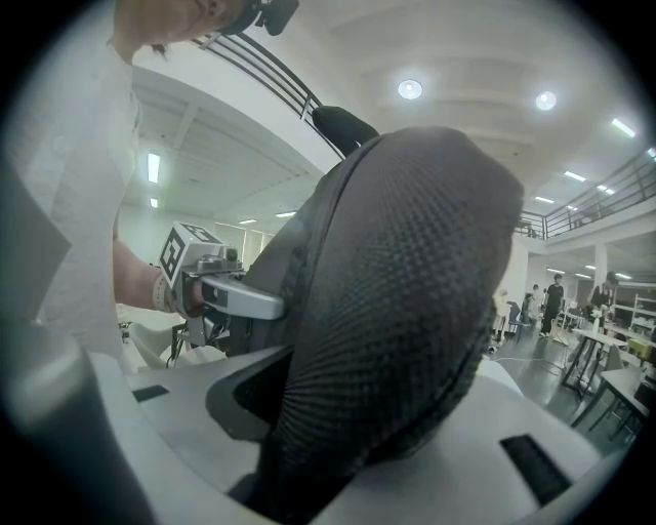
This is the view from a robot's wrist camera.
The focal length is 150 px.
quick q: the spot at (193,219) farther from cam than the spot at (297,130)?
A) No B) Yes
Answer: B
If I'm looking through this camera, how far away is the spot at (288,205)?
A) 11 feet B) 17 feet
Answer: A
Can you tell how far the spot at (287,170) is from the camera?
A) 3 feet B) 7 feet C) 2 feet D) 14 feet
Answer: B
how far is it the spot at (288,205) to the spot at (297,130)
A) 14 feet B) 28 feet C) 7 feet D) 4 feet
Answer: C
